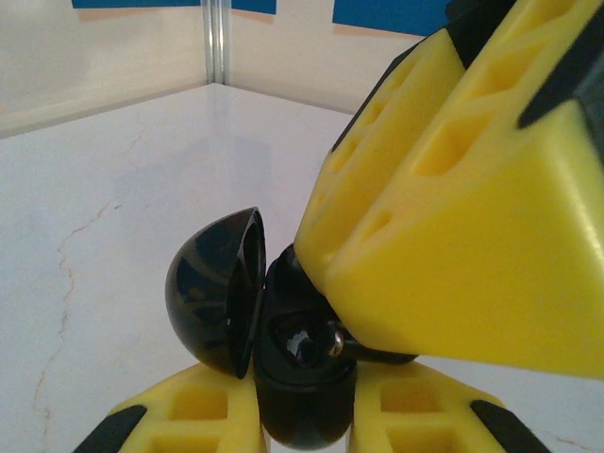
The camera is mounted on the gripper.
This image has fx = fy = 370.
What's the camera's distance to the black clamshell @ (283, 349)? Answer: Close to 7.1 cm.
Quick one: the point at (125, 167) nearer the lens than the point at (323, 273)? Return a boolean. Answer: False
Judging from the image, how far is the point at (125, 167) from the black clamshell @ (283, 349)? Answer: Roughly 38.8 cm.
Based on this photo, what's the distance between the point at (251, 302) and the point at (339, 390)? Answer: That's roughly 2.4 cm.
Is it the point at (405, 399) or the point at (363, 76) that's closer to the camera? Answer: It looks like the point at (405, 399) is nearer.
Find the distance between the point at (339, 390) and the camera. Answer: Around 6.5 cm.
